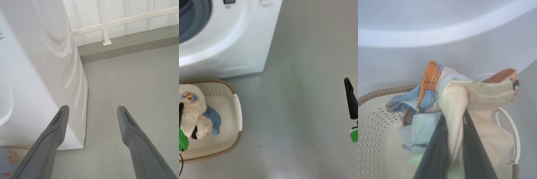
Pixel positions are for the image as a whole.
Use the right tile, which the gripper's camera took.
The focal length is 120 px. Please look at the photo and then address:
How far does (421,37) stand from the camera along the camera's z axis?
18.1cm

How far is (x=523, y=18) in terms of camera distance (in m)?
0.162

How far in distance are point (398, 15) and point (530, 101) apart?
0.521 meters

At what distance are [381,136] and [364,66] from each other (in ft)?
0.563

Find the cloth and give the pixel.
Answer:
(483, 91)

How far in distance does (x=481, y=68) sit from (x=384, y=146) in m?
0.286

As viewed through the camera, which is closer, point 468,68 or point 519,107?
point 468,68

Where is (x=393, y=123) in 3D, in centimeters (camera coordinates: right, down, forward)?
(-13.2, 8.5, 31.0)

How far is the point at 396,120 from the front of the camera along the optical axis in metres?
0.313

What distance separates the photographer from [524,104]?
454 mm

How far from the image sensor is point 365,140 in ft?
0.797

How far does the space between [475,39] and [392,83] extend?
17.3cm

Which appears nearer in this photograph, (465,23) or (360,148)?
(465,23)

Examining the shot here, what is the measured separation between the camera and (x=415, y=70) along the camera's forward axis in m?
0.224

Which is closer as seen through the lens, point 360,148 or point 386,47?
point 386,47

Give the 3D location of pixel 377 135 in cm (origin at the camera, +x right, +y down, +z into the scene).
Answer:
(-15.2, 10.1, 27.4)

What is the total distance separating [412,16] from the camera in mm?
155

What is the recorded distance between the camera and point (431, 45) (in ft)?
0.625
